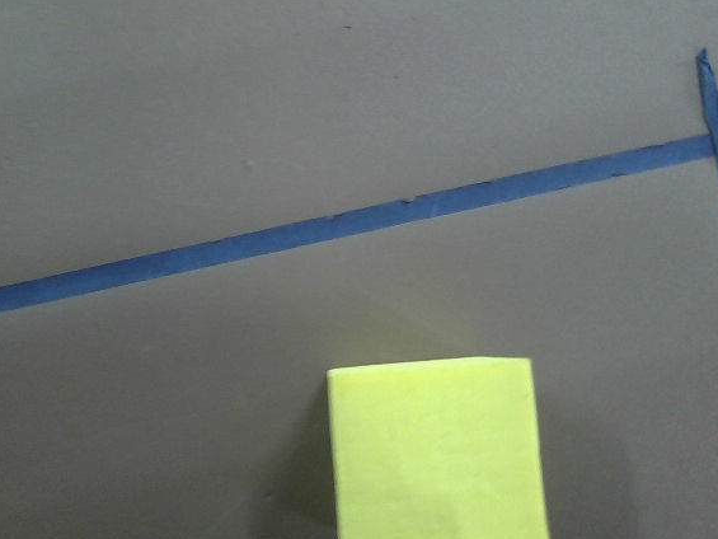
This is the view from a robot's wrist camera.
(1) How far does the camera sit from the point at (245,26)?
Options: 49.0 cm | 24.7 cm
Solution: 24.7 cm
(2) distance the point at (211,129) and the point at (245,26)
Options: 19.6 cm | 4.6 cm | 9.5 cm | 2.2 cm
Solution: 4.6 cm
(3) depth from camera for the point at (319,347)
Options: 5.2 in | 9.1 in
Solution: 9.1 in
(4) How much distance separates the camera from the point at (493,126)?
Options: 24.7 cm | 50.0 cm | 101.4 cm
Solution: 24.7 cm
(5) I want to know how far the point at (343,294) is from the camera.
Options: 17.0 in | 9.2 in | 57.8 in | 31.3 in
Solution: 9.2 in
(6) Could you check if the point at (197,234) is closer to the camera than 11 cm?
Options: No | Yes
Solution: No
